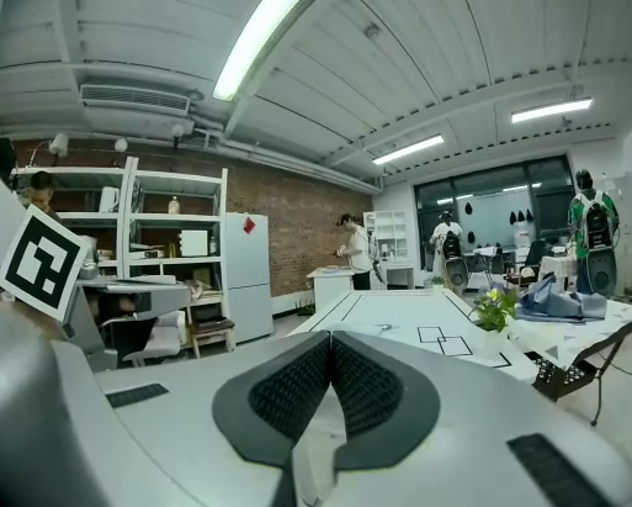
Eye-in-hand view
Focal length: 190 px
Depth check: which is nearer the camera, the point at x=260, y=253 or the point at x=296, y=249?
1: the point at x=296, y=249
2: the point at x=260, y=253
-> 2
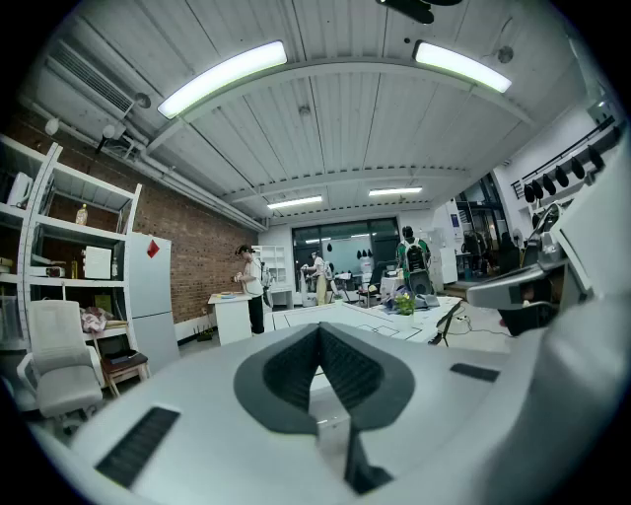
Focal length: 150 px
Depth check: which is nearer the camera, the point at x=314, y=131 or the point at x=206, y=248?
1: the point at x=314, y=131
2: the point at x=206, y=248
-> 1
